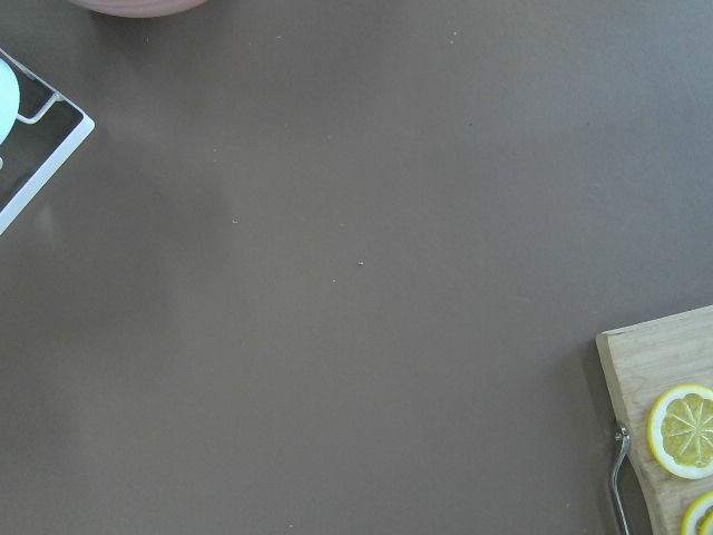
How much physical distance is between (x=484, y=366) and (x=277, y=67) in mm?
251

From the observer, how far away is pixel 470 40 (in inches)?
14.90

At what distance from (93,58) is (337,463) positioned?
0.319 metres

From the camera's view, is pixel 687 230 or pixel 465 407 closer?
pixel 465 407

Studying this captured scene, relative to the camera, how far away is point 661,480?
0.327m

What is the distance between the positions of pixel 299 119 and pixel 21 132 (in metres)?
0.185

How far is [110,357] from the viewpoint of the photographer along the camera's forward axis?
330 mm

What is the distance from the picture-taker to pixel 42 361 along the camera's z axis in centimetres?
32.7

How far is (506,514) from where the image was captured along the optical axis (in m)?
0.334

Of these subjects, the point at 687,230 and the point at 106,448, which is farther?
the point at 687,230

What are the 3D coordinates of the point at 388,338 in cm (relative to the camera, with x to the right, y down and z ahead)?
(2.1, 4.5, 34.4)

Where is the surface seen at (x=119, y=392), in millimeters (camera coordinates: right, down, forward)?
(-150, 77, 327)

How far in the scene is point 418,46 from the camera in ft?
1.230

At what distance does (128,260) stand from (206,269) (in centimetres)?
5.1

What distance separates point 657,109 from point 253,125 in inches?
11.63

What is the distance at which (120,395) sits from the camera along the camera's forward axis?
0.327 m

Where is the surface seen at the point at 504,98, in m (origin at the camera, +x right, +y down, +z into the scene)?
(0.106, -0.124, 0.374)

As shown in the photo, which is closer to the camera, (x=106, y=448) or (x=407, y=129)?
(x=106, y=448)

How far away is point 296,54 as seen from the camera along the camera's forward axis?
0.367 m

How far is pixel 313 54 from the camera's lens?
14.49 inches

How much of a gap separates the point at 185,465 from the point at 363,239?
184 millimetres
